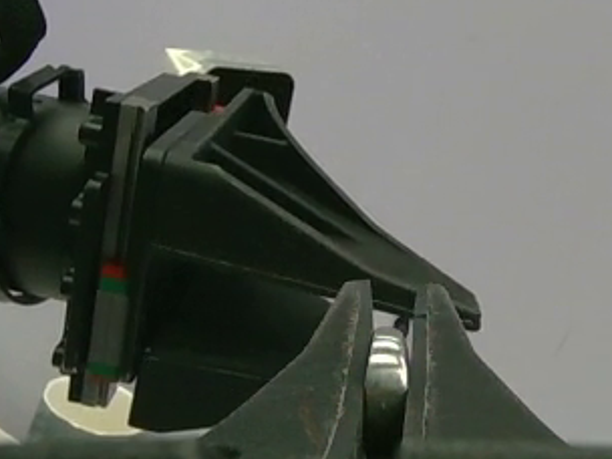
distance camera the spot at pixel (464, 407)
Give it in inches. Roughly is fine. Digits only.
3

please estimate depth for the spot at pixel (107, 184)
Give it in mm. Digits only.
191

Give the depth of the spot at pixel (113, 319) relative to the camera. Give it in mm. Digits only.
198

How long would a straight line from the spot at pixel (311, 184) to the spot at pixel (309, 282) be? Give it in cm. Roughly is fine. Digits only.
5

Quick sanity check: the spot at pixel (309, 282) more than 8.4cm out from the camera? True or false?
true

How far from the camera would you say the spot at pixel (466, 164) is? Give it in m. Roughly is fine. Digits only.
0.56

